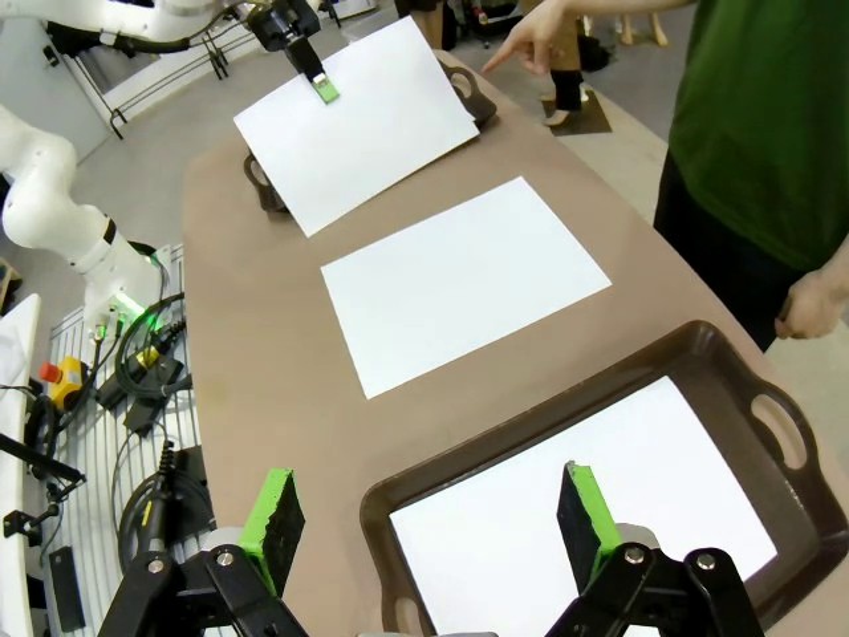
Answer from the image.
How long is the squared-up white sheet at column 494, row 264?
29.3 cm
